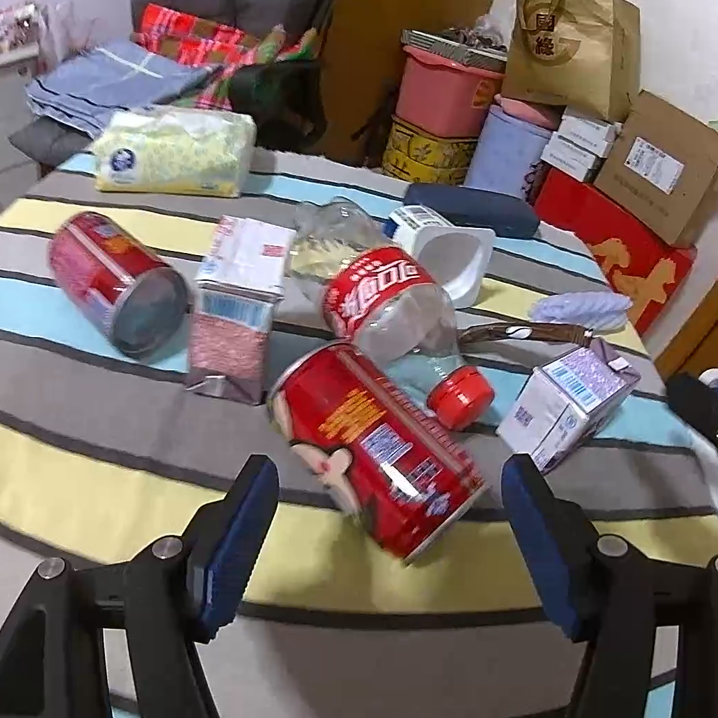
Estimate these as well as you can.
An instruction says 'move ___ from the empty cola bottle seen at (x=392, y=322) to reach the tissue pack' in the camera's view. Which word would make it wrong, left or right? Right
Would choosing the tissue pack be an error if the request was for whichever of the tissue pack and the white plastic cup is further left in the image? No
